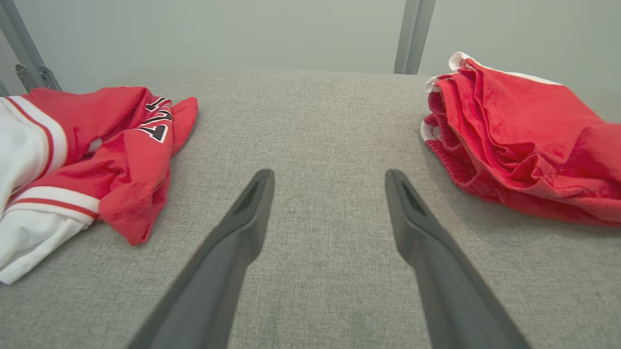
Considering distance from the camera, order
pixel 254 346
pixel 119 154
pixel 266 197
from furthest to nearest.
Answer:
pixel 119 154 → pixel 254 346 → pixel 266 197

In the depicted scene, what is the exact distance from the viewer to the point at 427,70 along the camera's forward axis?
72.4cm

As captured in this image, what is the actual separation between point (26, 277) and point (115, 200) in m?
0.08

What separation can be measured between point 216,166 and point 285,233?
9.3 cm

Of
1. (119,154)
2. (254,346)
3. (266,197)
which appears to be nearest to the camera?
(266,197)

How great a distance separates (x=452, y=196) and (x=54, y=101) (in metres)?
0.37

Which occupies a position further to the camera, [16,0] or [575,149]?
[16,0]

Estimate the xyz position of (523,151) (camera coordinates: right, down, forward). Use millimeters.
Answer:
(139, -15, 174)

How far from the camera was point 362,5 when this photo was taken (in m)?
0.63

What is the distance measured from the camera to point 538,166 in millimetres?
157

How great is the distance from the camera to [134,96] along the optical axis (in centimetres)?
27.1

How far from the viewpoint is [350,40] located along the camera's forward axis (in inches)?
26.91

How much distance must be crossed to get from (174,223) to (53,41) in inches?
35.64

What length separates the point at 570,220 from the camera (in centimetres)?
18.7

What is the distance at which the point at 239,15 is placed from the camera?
665mm

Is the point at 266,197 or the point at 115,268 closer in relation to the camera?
the point at 266,197

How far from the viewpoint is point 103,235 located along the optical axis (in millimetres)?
196

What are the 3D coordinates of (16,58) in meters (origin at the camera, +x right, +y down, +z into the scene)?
(-0.839, -0.330, 0.768)

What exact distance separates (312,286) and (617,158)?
0.694 feet

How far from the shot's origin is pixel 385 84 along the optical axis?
0.37m

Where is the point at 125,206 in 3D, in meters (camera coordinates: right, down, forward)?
(-0.113, 0.019, 0.174)

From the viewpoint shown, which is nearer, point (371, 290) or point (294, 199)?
point (371, 290)

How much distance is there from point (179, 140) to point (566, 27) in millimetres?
895
